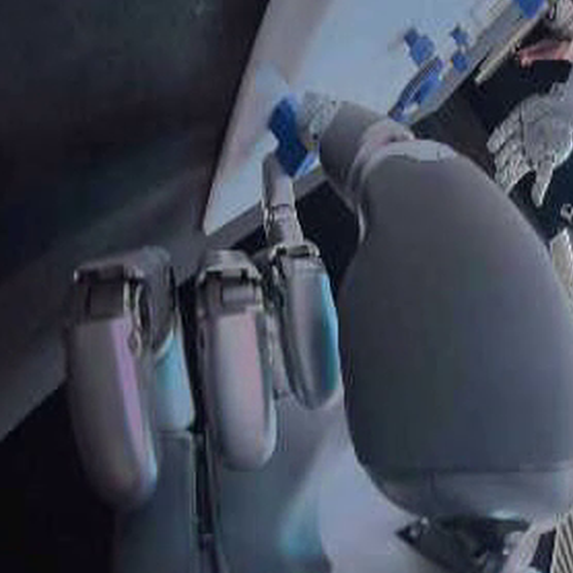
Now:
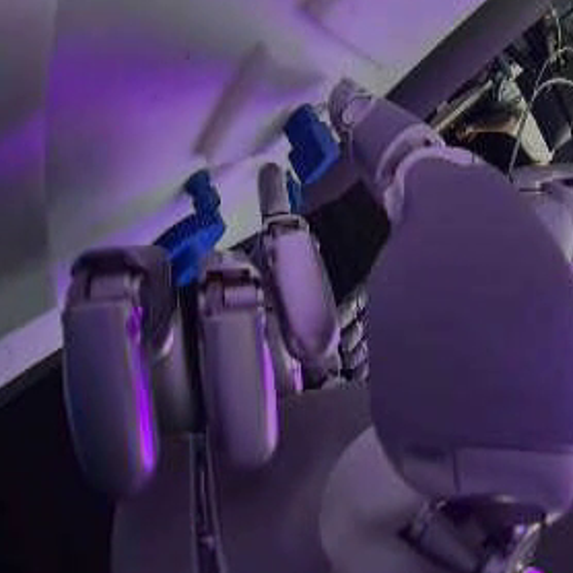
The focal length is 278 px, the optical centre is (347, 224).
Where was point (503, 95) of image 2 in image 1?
[561, 15]
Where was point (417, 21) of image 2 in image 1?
out of view
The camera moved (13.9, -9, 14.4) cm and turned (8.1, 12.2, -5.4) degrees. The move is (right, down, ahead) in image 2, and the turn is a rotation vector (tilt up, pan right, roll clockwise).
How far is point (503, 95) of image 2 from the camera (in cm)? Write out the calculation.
Same point in image 1: (561, 15)
Lens distortion: too large to triangulate
Depth by eye ≈ 129.2 cm
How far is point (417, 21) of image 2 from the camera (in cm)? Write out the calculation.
Same point in image 1: out of view, so can't triangulate
Depth by eye ≈ 13.3 cm
